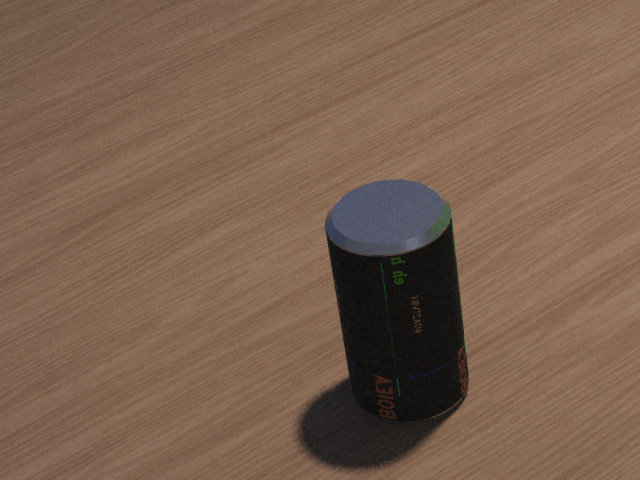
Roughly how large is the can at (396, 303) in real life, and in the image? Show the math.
Real size ~ 13.3 cm
Opposite edges: (384, 180), (409, 422)
Apparent size = sqrt((409 - 384)**2 + (422 - 180)**2) = 243 px
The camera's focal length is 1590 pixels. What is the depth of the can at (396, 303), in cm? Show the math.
Depth = focal length * real size / apparent size = 1590 * 13.3 / 243 = 87.0 cm
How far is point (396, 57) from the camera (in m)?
1.204
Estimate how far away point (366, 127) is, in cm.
112.8
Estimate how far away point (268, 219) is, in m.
1.050
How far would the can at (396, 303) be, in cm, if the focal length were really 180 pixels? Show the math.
Depth = focal length * real size / apparent size = 180 * 13.3 / 243 = 9.9 cm
